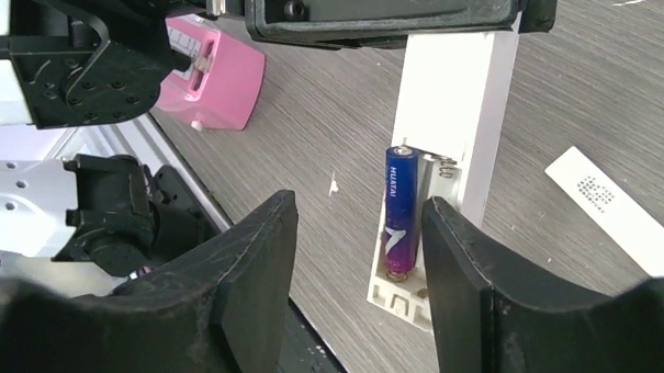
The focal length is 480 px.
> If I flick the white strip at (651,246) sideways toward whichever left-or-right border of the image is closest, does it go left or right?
right
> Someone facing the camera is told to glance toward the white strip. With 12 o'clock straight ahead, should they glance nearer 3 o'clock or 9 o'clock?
9 o'clock
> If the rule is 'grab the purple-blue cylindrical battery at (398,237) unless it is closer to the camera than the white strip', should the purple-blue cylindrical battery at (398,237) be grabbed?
no
